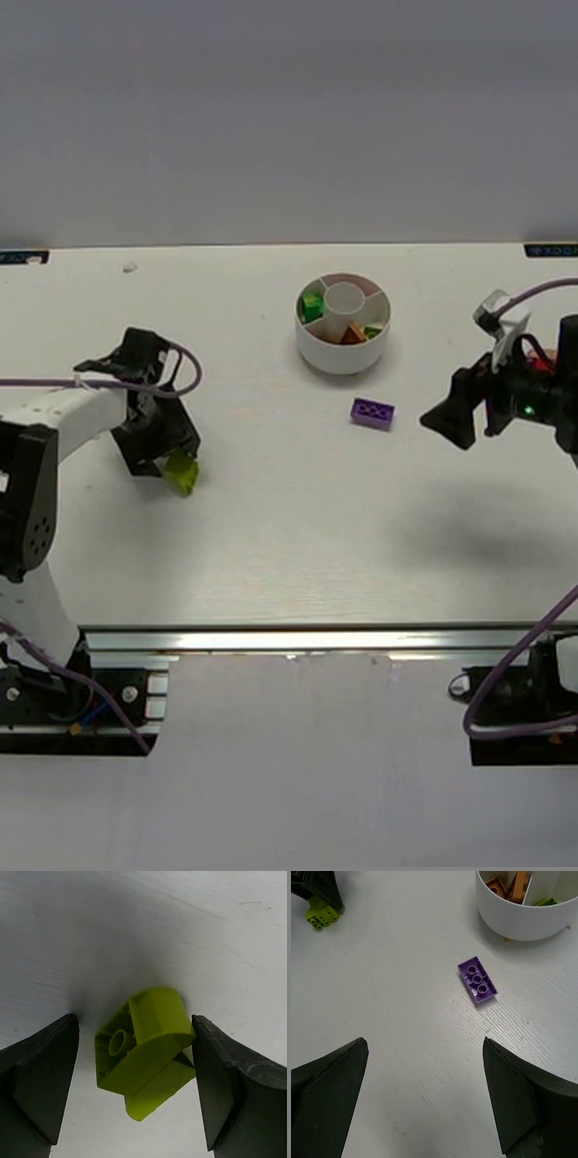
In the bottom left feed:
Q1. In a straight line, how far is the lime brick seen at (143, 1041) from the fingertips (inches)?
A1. Close to 1.1 in.

